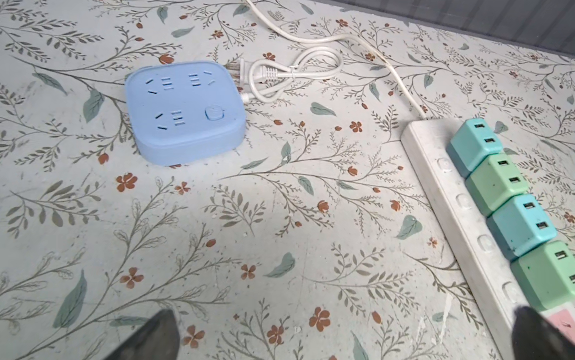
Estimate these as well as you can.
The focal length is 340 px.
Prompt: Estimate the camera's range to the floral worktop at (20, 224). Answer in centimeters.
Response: 29.6 cm.

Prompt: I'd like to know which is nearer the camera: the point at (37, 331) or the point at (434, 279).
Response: The point at (37, 331).

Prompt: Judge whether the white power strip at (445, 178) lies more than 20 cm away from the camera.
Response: Yes.

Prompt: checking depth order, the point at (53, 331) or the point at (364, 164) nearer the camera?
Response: The point at (53, 331).

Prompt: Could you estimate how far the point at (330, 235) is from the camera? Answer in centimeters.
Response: 32.0 cm.

